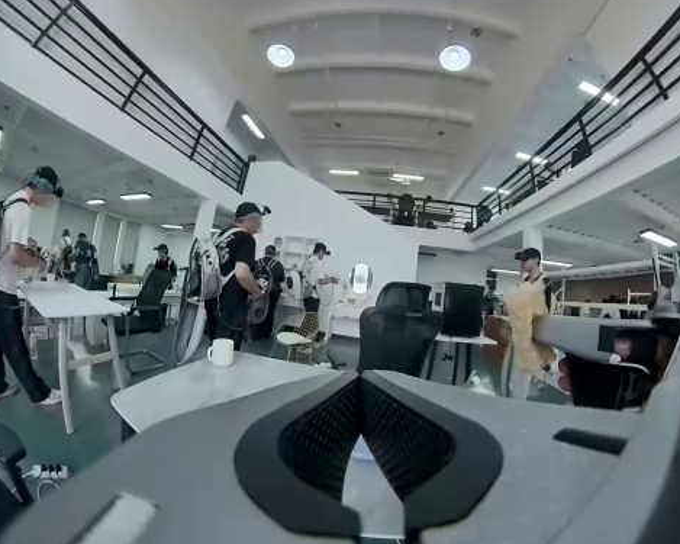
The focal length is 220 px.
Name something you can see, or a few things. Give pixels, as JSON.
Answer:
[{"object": "sponge", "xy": [529, 321]}]

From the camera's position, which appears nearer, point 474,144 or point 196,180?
point 196,180

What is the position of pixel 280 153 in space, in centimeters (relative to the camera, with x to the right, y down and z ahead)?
(-176.5, -340.6, 577.4)

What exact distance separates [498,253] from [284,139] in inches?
264.31

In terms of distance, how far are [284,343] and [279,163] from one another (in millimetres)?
3853

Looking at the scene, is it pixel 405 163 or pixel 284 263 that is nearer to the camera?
pixel 284 263

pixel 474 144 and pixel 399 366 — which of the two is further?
pixel 474 144

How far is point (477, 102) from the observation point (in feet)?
12.75

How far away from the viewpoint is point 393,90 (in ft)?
13.89

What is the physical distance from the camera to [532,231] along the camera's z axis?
282.5 cm

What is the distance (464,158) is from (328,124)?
4.07m

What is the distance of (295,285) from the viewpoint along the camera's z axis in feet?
13.30

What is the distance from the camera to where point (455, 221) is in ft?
17.18

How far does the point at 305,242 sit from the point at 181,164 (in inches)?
100.40

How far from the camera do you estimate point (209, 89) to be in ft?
9.93

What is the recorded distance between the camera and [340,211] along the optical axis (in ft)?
13.73

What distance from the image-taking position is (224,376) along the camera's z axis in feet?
2.39

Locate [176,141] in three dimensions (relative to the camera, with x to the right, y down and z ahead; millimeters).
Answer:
(-2733, -2086, 2837)
